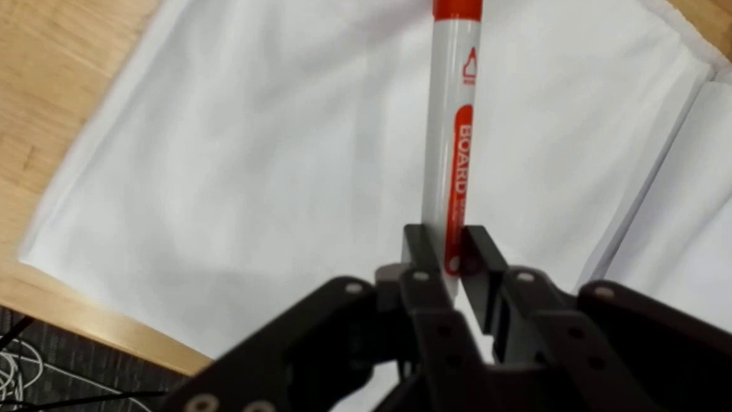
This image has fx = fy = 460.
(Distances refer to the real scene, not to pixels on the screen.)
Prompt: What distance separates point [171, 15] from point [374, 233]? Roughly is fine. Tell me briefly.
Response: Around 0.16 m.

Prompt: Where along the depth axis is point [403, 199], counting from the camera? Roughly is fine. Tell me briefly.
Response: About 0.27 m from the camera.

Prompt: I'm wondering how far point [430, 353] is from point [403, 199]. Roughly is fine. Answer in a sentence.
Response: It's about 0.18 m.

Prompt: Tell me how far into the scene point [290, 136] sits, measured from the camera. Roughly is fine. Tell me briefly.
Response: 0.25 m, roughly.

